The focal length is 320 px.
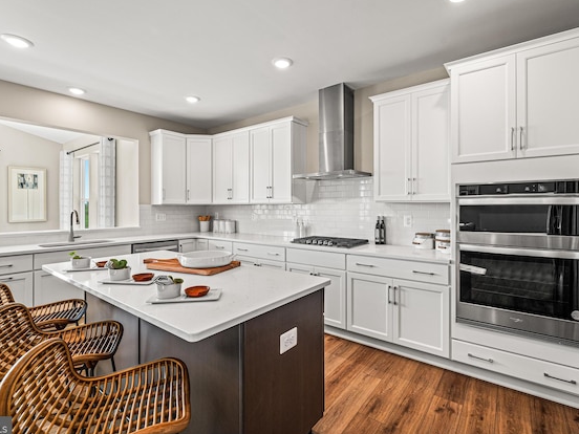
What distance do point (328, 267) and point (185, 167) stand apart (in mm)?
2760

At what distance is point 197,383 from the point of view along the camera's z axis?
1.48m

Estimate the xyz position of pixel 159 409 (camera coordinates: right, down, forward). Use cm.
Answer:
(-49, 72, 118)

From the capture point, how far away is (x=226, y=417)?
4.51ft

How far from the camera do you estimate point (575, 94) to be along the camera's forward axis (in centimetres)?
212

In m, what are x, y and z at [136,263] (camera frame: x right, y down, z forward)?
(-1.15, 0.35, 2.34)

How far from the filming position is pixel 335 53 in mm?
2848

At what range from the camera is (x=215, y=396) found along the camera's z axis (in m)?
1.41

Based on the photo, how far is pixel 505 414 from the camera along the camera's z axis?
210 centimetres

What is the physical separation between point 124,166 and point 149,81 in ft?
6.20

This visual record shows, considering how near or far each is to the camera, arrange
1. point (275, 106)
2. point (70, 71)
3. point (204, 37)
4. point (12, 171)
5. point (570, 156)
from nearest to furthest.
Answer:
point (570, 156)
point (204, 37)
point (70, 71)
point (275, 106)
point (12, 171)

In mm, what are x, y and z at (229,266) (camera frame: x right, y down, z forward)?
(-410, 335, 2134)

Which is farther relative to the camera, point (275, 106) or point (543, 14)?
point (275, 106)

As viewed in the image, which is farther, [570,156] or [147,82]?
[147,82]

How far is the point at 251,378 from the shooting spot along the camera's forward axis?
1.36 meters

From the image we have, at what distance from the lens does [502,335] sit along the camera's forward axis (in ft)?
7.79

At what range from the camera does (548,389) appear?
2.27 meters

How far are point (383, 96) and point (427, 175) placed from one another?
0.90m

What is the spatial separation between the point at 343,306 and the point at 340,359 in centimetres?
51

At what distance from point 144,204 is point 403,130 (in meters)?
3.61

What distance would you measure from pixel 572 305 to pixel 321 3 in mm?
2551

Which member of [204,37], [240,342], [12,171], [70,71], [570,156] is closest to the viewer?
[240,342]
